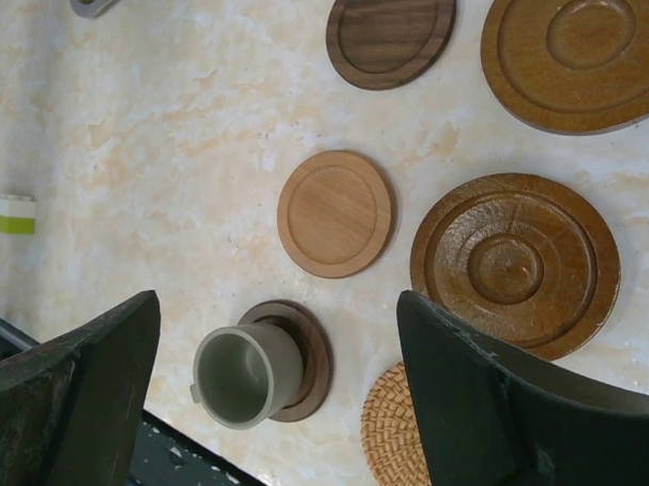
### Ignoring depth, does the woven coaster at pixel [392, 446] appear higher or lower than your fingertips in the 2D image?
Lower.

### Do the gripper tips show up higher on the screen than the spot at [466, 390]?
Yes.

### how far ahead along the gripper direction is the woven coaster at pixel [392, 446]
0.3 inches.

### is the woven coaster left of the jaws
No.

